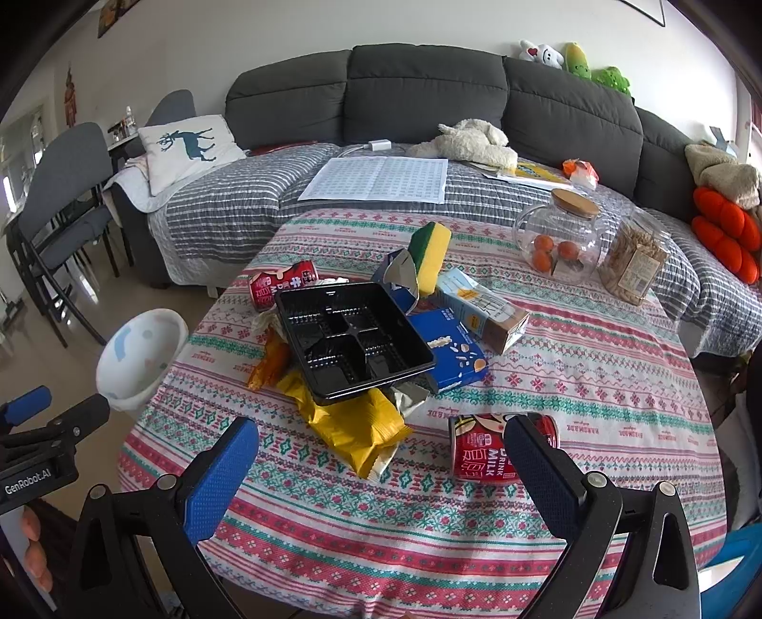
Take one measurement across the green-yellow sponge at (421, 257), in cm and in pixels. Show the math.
Physical size ≈ 3.8 cm
Opposite edges: (410, 254), (442, 263)
Size in the image = sqrt((442 - 410)^2 + (263 - 254)^2) = 33 px
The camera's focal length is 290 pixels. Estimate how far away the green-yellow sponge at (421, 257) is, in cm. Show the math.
Distance from the camera = focal length * physical size / size in the image = 290 * 3.8 / 33 = 33.4 cm
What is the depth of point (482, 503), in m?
0.194
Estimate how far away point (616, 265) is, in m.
0.366
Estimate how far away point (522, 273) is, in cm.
40.3
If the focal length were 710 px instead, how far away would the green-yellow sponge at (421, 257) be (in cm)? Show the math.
Distance from the camera = focal length * physical size / size in the image = 710 * 3.8 / 33 = 81.8 cm
